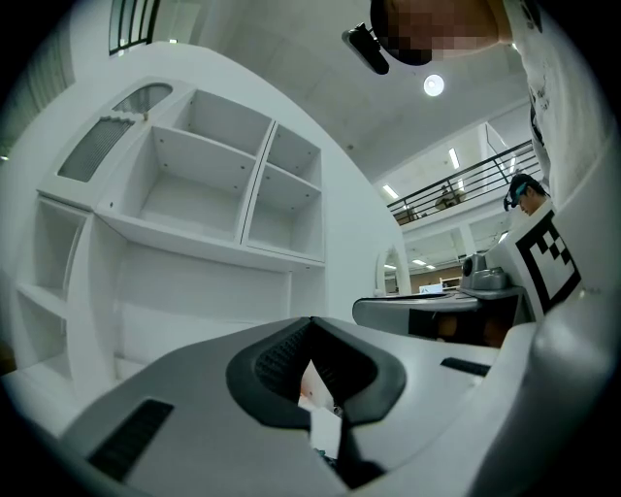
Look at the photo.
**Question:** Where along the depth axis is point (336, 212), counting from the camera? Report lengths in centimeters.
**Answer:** 108.7 cm

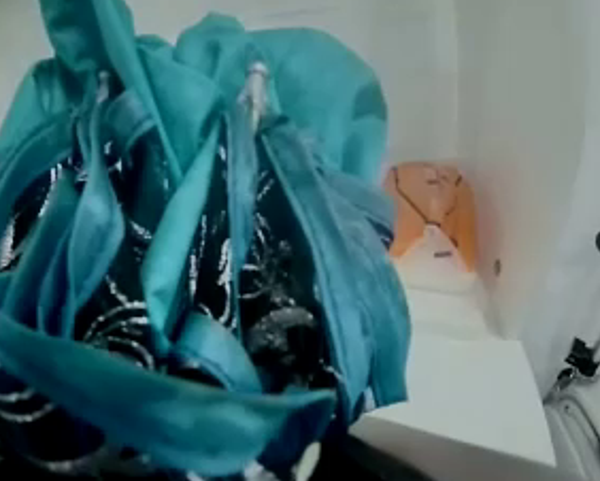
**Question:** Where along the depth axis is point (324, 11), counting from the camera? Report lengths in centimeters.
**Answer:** 37.9 cm

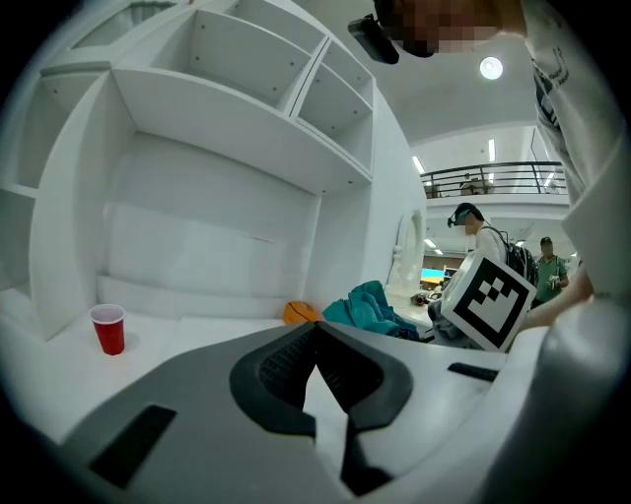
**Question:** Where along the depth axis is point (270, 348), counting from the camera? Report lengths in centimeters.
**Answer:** 6.7 cm

